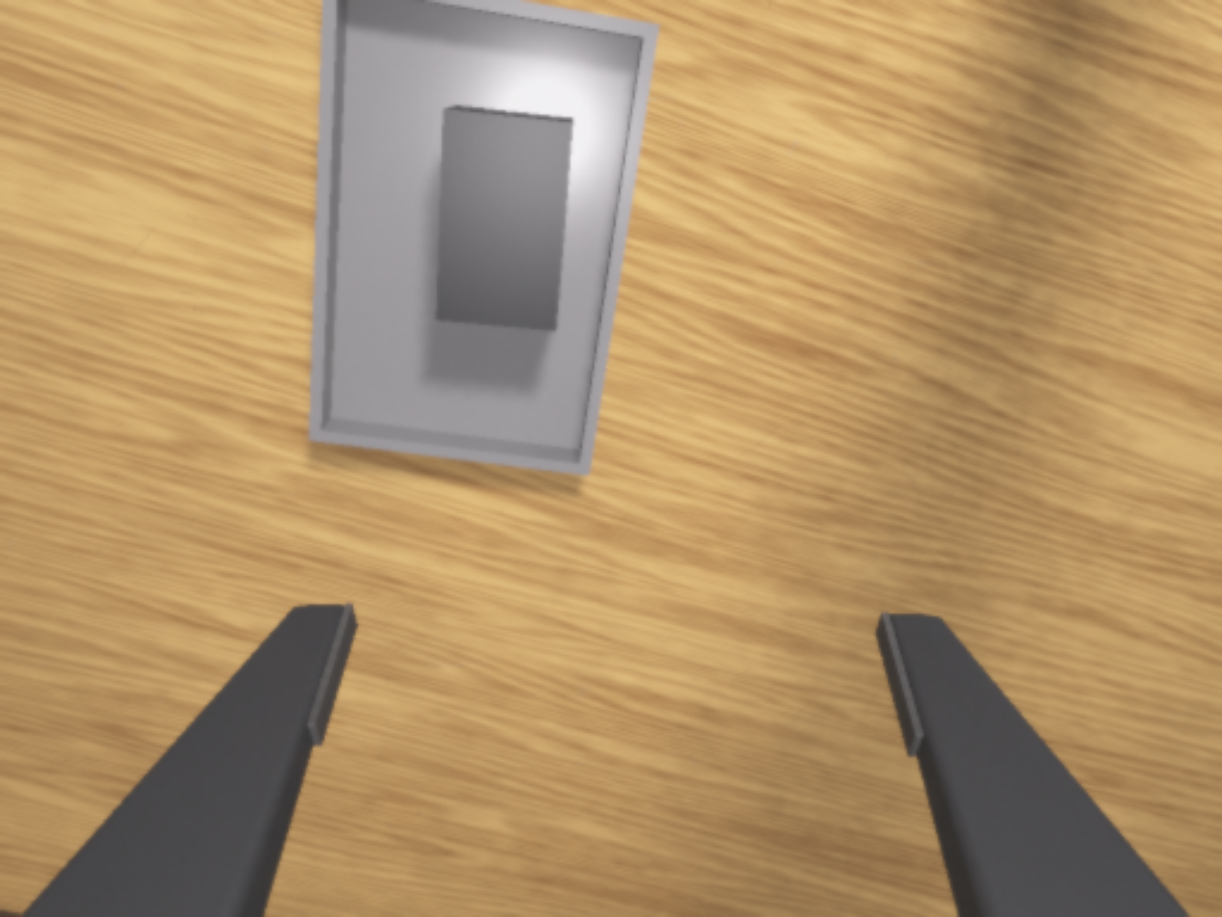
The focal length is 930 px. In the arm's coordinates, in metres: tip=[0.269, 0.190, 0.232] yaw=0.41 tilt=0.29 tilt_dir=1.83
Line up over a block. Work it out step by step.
Block: pixel (502, 216)
Where the gripper would land: (590, 252)
Offset right in the image ≈ -0.033 m
Offset up in the image ≈ 0.020 m
Image right, in the arm's axes = (cos(yaw), sin(yaw)) = (cos(0.41), sin(0.41)) = (0.917, 0.399)
Image up, in the arm's axes = (-sin(yaw), cos(yaw)) = (-0.399, 0.917)
Move = offset right · image right + offset up · image up = -0.033 · (0.917, 0.399) + 0.020 · (-0.399, 0.917) = (-0.038, 0.005) m
New position = tip + move = (0.269, 0.190) + (-0.038, 0.005) = (0.231, 0.195) m
Length of the move = √((-0.038)² + 0.005²) = 0.038 m
Already lined up (within 0.02 m)? 0.038 ≥ 0.02, so no
